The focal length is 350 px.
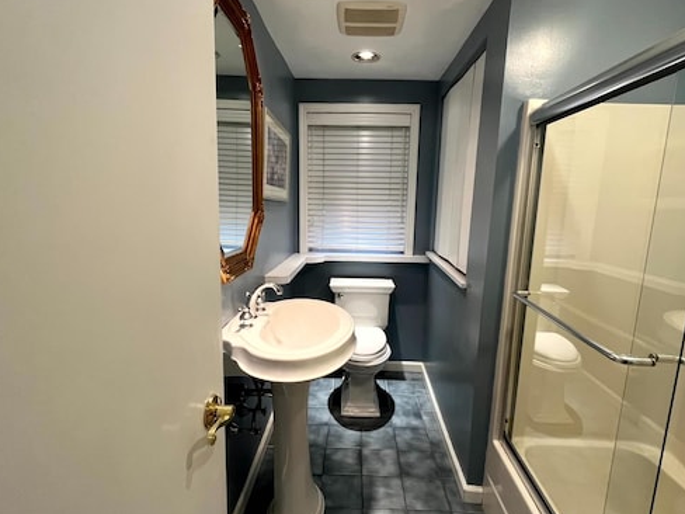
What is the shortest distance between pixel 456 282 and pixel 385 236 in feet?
3.26

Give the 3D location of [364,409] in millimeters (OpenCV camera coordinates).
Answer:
(155, 1038, 2346)

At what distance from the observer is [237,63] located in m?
1.40

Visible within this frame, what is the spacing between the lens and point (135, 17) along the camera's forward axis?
0.50 meters

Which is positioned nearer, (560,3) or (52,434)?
(52,434)

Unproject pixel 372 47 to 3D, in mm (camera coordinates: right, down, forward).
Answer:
(176, -1174, 1974)

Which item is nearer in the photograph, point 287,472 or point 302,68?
point 287,472

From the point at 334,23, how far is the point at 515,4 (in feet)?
2.69

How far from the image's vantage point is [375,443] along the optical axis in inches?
80.7

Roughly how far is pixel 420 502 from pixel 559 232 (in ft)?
4.60

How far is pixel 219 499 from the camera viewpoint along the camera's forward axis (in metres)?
0.84

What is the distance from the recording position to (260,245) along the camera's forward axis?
182 centimetres

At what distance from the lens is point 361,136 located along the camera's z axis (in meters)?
2.64

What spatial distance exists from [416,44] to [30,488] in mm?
2213

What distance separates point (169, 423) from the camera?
0.62 m

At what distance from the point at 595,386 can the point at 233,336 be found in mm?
1526

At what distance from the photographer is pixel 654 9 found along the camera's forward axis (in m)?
1.33

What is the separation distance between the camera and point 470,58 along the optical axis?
5.93ft

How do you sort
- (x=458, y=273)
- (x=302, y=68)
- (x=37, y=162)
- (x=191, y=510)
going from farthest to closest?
1. (x=302, y=68)
2. (x=458, y=273)
3. (x=191, y=510)
4. (x=37, y=162)

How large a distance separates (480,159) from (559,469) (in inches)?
54.9

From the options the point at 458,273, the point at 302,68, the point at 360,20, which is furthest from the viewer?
the point at 302,68

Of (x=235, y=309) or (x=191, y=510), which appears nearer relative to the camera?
(x=191, y=510)

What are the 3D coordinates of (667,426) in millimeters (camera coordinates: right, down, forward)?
(1181, 615, 1221)
